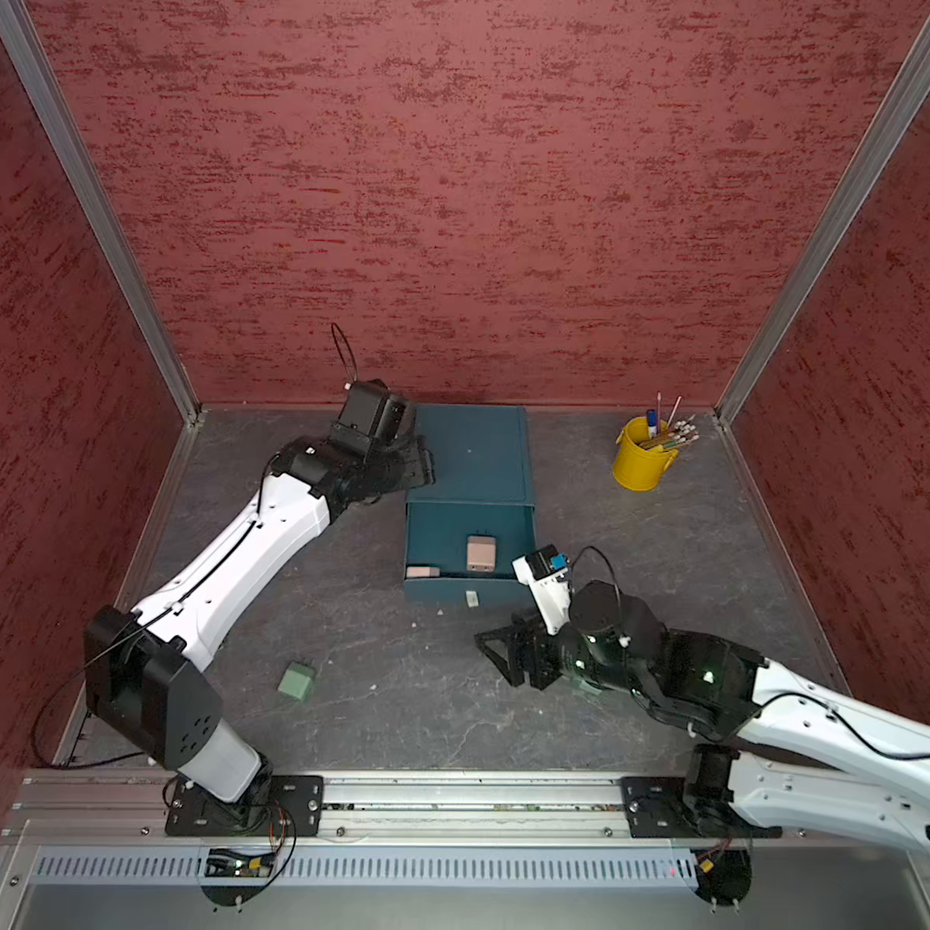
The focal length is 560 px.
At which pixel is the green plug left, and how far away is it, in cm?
(297, 681), 84.2 cm
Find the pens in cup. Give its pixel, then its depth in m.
(673, 432), 0.968 m
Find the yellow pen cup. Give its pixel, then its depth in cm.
(638, 467), 105.9 cm
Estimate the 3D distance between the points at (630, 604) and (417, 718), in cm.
44.9
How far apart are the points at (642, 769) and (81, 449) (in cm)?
97.7
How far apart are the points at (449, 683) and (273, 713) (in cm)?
26.5
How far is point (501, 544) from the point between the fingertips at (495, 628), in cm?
15.3
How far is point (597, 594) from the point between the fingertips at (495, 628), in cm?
20.1
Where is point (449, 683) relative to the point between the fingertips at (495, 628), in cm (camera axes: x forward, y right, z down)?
15.2, -5.5, 12.9
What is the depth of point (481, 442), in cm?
87.8
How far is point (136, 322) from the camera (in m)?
1.056
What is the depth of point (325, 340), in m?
1.128
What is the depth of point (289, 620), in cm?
92.9
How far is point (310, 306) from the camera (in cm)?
107.0
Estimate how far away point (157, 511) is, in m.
1.121
